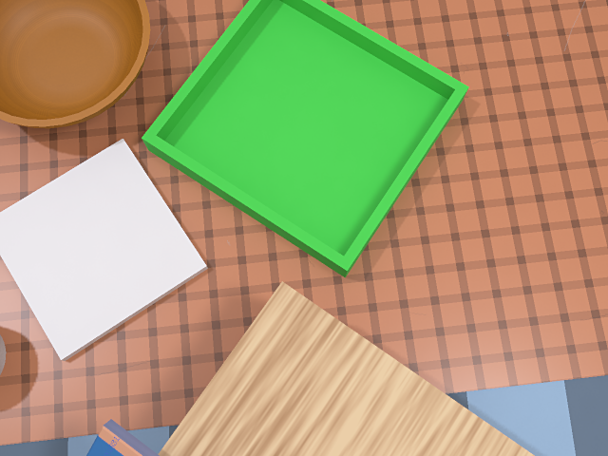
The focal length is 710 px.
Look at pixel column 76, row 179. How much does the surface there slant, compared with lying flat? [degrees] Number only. 0
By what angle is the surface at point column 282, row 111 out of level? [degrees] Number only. 0
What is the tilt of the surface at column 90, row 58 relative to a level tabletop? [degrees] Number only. 0
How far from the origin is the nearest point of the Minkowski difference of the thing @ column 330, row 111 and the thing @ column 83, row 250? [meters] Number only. 0.006
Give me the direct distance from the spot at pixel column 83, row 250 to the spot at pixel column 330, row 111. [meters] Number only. 0.118
